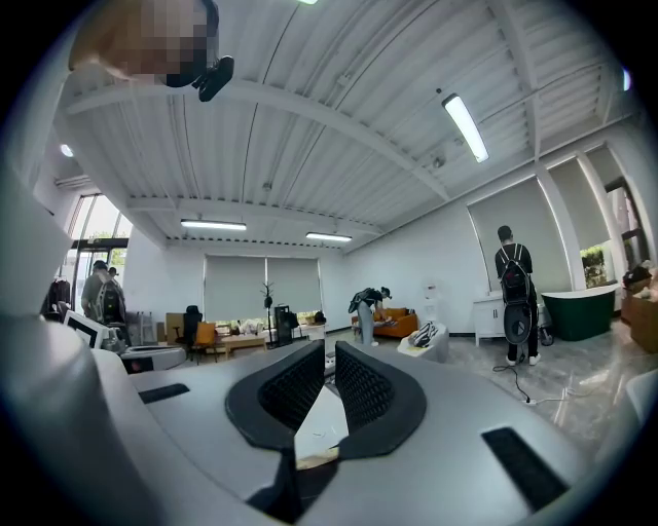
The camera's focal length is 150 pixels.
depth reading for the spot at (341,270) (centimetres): 517
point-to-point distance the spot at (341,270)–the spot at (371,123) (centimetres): 425
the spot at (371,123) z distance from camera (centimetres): 129
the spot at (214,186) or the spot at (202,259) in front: spot at (214,186)
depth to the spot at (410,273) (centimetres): 336
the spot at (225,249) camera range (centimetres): 366
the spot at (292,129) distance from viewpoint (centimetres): 128
